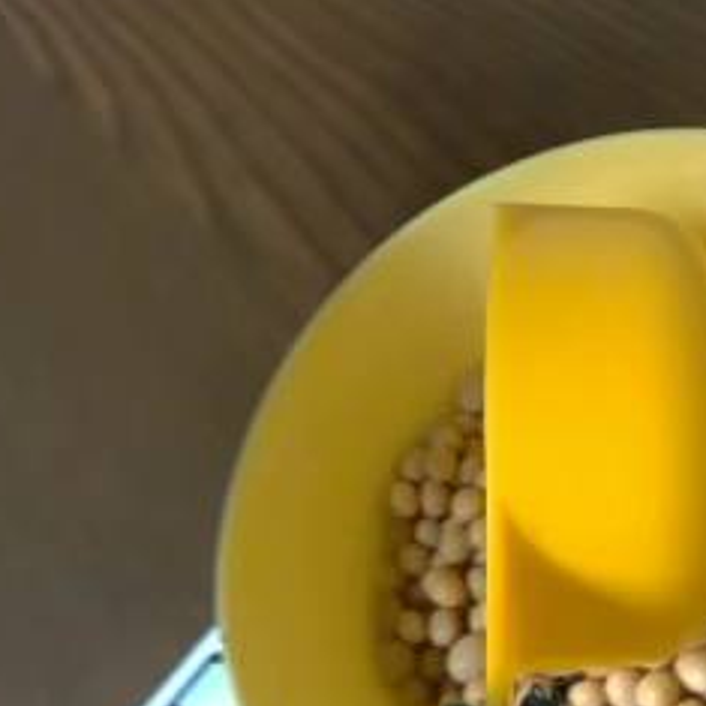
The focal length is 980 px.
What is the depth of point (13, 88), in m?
0.393
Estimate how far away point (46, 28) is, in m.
0.402
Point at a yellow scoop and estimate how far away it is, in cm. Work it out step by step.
Pixel: (611, 319)
Endpoints: (614, 208), (614, 665)
Size in the image = 665 - 208 = 457 px
Real size ≈ 5.5 cm
Distance = focal length · real size / size in the image = 980 · 5.5 / 457 = 11.8 cm
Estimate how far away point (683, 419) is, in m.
0.108
